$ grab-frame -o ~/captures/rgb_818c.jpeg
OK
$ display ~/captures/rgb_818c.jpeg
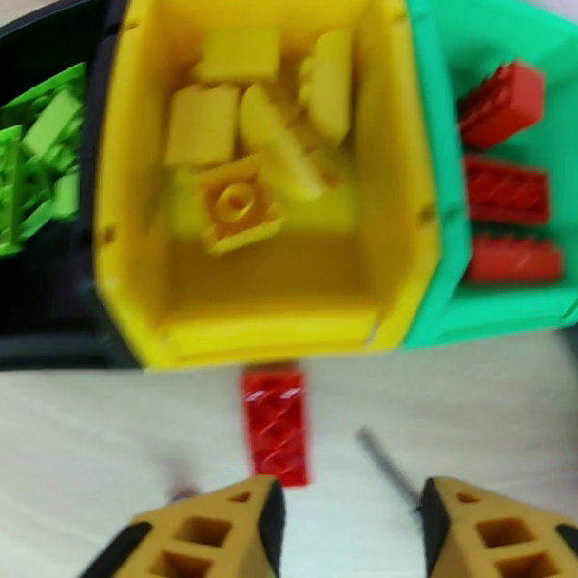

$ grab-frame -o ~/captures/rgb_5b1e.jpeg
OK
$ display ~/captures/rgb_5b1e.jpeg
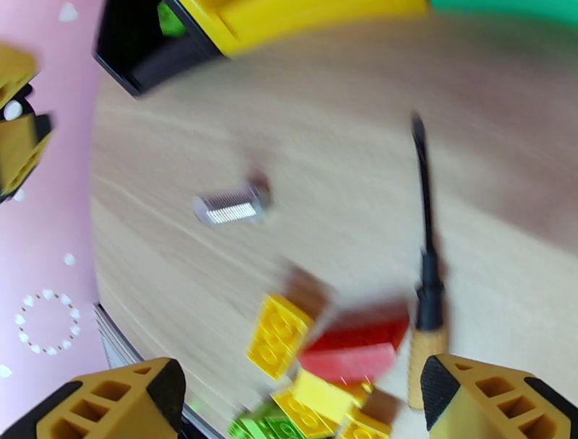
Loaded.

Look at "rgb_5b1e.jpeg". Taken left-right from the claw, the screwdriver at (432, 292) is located 64 mm right.
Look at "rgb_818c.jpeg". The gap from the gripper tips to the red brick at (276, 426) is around 107 mm.
